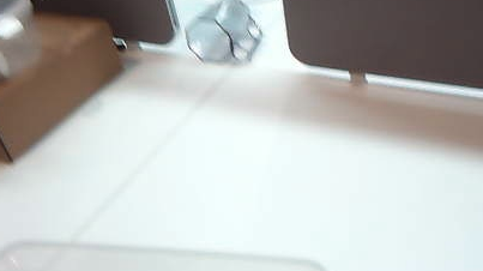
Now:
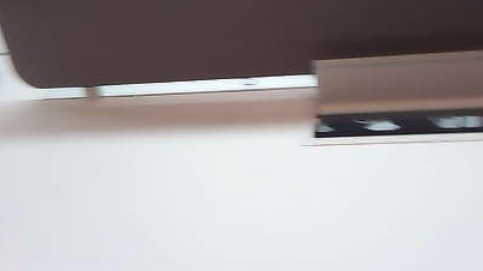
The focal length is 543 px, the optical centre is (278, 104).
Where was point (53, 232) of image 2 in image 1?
[354, 260]
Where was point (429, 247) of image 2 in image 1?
out of view
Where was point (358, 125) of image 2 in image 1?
out of view
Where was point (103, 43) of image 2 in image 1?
[383, 41]
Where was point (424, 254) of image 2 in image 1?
out of view
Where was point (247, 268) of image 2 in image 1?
out of view
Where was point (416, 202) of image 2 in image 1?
out of view
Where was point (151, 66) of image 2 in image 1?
[427, 69]
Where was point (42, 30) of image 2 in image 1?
[325, 20]
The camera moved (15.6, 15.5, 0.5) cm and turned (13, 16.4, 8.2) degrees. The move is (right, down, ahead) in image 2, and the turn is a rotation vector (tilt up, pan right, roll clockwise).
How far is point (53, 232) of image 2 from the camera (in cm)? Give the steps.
In image 1: (354, 260)
Lens distortion: small
With the camera's turn undone = (354, 260) rotated by (-13, -16.4, -8.2) degrees = (230, 402)
Shift in x = 230 - 53 = 177 px
Pixels from centre = 230 - 278 = -48 px
Depth = (focal length * move right - pixels from centre * move ahead) / shift = (543 * 15.6 - (-48) * 0.5) / 177 = (8470.8 - (-24)) / 177 = 8494.8 / 177 = 48.0 cm
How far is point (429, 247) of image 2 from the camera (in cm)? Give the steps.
In image 1: out of view, so can't triangulate
Depth by eye: about 42.0 cm
